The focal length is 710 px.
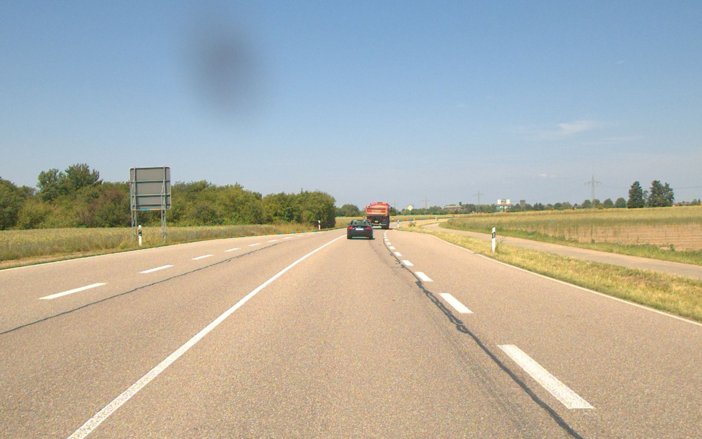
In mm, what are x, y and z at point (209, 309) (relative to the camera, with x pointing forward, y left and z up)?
(11673, 2324, -1408)

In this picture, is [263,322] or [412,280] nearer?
[263,322]

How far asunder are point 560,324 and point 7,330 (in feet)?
25.3

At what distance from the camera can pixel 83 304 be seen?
12.2m

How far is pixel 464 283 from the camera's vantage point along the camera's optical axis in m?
17.1

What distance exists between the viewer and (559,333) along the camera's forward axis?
9.72 metres

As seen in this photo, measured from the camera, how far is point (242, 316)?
1086cm

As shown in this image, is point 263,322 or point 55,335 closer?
point 55,335

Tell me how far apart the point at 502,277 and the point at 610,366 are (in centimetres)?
1188

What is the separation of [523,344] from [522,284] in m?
8.55

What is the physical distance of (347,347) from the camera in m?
8.43

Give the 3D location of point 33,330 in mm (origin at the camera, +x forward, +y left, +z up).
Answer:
(9540, 4245, -1408)

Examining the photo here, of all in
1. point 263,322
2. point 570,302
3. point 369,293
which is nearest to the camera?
point 263,322

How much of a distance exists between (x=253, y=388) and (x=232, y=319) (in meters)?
4.41

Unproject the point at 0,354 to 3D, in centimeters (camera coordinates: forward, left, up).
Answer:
(784, 385, -141)

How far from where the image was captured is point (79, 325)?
996 cm

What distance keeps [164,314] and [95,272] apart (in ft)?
29.8

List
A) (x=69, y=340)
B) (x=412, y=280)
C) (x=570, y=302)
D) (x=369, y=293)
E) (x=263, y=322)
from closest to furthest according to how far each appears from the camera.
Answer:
1. (x=69, y=340)
2. (x=263, y=322)
3. (x=570, y=302)
4. (x=369, y=293)
5. (x=412, y=280)

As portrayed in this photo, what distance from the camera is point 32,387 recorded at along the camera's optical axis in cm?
635

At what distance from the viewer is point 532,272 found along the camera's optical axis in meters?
21.2

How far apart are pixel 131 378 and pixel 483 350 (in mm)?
4028

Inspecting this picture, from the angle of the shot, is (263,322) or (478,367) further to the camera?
(263,322)

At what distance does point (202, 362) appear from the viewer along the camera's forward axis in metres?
7.43
